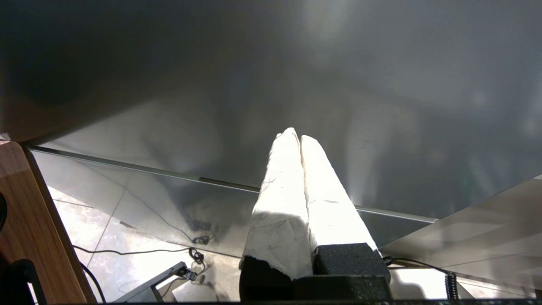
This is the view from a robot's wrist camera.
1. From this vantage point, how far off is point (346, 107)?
about 0.187 m
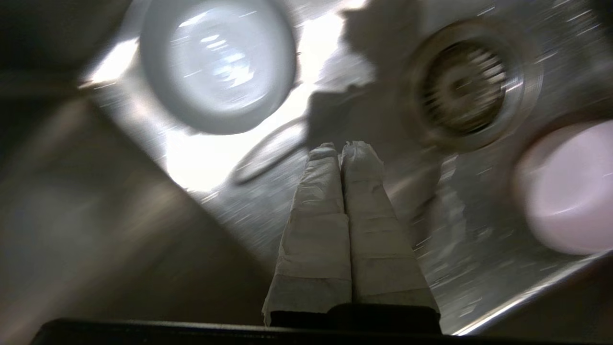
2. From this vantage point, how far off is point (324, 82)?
about 0.290 m
